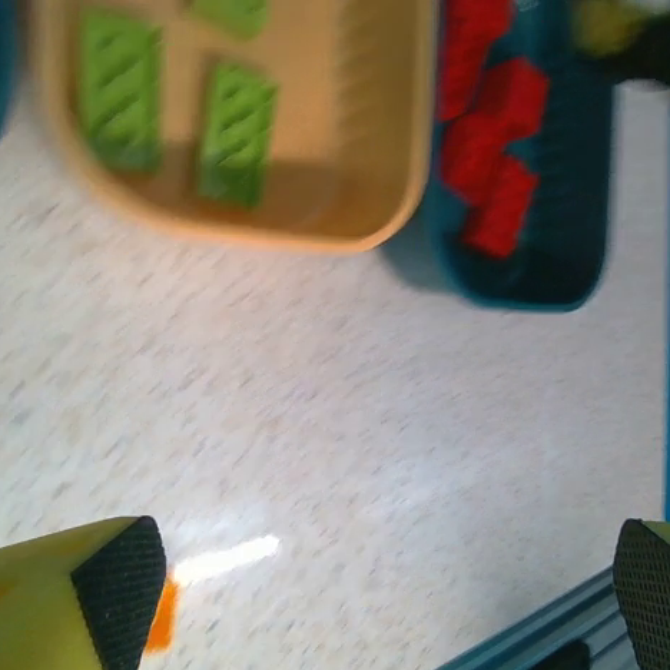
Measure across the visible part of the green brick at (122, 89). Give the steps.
Physical size: about 3.2 cm
Edges: (79, 90), (157, 89)
Size in pixels = sqrt((157 - 79)^2 + (90 - 89)^2) = 78 px
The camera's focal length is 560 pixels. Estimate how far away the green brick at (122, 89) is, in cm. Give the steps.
Depth = focal length * physical size / size in pixels = 560 * 3.2 / 78 = 23.0 cm
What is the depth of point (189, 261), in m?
0.274
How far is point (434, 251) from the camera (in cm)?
28.1
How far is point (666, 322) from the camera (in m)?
0.560
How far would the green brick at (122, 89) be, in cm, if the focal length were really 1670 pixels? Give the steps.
Depth = focal length * physical size / size in pixels = 1670 * 3.2 / 78 = 68.5 cm
